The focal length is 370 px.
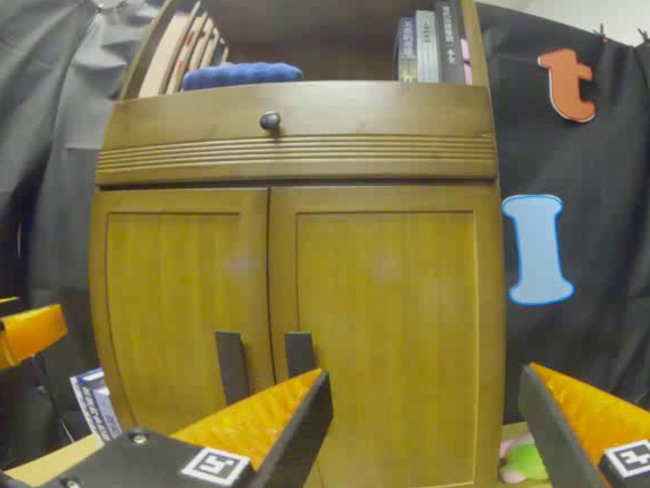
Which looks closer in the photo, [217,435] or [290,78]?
[217,435]

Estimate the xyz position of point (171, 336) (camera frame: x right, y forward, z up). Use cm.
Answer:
(-22.6, 47.0, -14.7)

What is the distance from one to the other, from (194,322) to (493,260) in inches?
16.16

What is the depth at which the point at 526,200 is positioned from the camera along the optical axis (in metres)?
0.807

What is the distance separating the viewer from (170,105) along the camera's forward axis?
0.489 metres

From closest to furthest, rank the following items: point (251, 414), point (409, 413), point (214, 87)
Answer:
1. point (251, 414)
2. point (409, 413)
3. point (214, 87)

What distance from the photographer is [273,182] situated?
1.532 feet

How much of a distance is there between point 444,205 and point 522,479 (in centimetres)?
54.8

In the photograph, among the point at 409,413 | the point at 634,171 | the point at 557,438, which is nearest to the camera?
the point at 557,438

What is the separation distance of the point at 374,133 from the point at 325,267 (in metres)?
0.205

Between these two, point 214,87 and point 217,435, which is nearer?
point 217,435

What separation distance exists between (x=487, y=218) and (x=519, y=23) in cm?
100.0

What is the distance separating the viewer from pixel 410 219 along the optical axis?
1.412ft

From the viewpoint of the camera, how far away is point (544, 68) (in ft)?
2.734

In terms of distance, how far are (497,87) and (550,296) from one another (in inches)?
27.05

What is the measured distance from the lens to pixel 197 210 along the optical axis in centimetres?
47.0

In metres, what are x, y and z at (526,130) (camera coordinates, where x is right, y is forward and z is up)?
(0.541, 0.829, 0.359)

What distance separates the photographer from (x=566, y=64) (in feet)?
2.704

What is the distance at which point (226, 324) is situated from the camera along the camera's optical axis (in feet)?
1.525

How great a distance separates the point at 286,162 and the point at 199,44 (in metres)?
0.584

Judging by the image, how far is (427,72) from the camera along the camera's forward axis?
0.563m

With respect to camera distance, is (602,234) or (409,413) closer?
(409,413)

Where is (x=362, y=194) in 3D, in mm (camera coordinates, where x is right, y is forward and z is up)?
(45, 442, 69)
